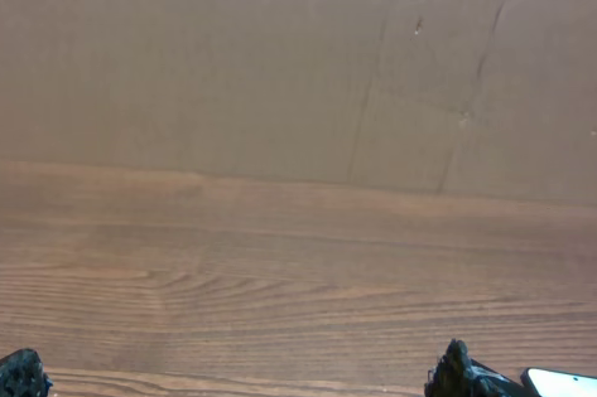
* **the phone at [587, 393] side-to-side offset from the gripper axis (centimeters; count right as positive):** 25.5
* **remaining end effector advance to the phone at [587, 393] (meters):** 0.148
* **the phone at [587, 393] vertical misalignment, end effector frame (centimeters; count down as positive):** 17.3
